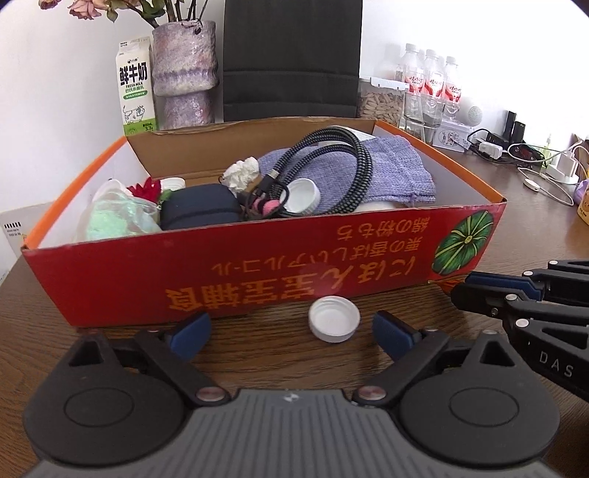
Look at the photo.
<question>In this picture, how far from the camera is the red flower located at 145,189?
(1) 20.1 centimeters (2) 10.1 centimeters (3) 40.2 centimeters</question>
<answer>1</answer>
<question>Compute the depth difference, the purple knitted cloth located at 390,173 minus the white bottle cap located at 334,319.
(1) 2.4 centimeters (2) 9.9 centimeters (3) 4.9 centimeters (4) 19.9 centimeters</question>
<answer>3</answer>
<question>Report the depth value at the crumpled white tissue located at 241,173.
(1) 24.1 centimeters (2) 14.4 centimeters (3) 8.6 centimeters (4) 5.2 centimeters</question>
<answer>1</answer>
